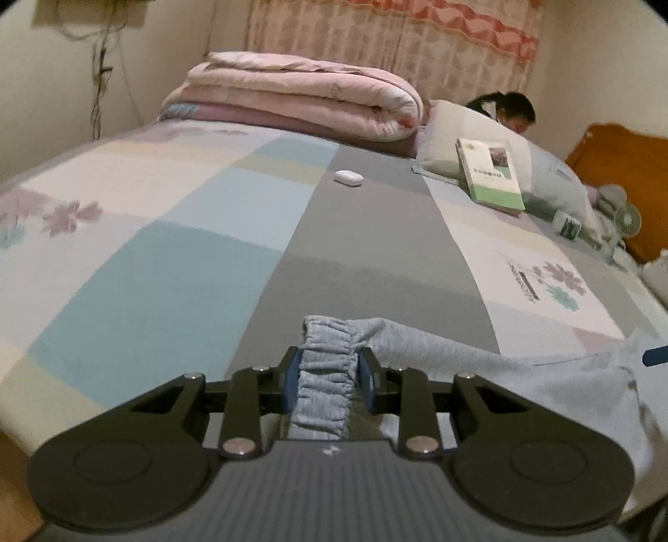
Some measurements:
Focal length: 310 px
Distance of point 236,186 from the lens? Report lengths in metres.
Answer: 0.466 metres.
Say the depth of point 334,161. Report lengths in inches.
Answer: 27.5 inches.
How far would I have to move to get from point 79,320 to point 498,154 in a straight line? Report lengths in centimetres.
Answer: 99.3 centimetres.
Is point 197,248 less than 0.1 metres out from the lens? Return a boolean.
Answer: False
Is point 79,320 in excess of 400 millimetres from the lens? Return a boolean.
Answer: False
